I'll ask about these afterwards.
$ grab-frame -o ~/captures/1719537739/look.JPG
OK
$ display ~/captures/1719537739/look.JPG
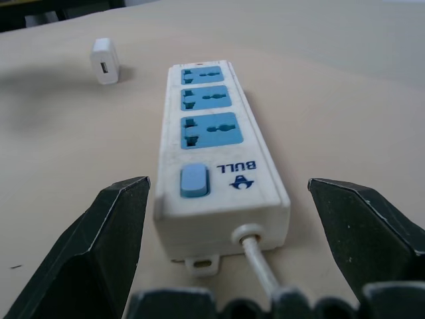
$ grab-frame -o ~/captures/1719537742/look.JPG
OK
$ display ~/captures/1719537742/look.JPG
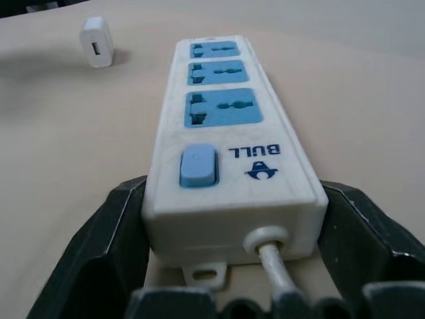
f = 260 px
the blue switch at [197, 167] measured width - 0.012 metres
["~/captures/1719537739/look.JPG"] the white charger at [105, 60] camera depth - 0.279 metres
